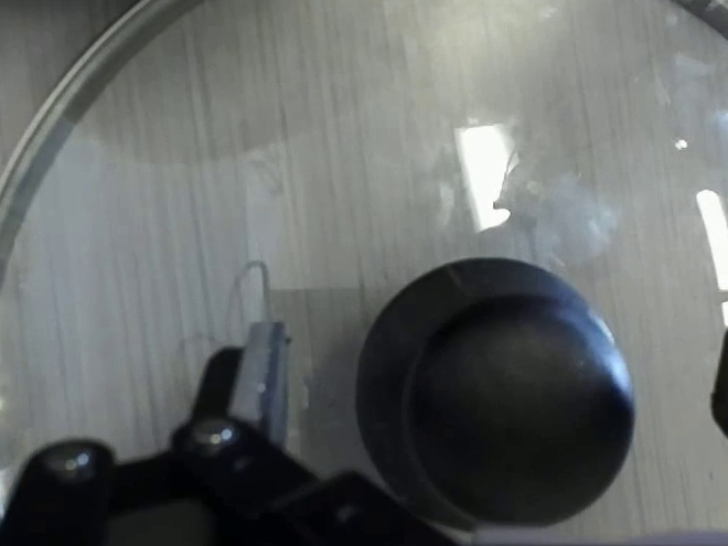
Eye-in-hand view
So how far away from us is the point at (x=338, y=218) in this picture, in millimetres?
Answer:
216 millimetres
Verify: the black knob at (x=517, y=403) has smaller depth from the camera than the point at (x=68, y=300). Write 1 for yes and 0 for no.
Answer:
1
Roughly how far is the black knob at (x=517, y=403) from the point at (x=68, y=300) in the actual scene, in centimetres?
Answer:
11.9 centimetres
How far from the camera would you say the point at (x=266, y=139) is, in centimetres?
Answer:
21.5 centimetres
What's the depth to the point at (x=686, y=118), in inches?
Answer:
8.8 inches
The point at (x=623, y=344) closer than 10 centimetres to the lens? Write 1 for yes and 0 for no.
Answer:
0
